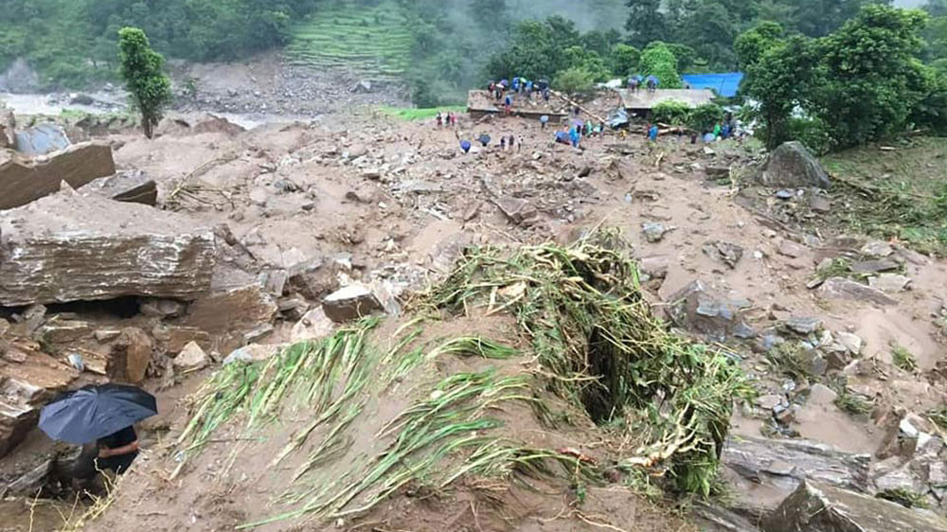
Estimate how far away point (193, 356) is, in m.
6.285
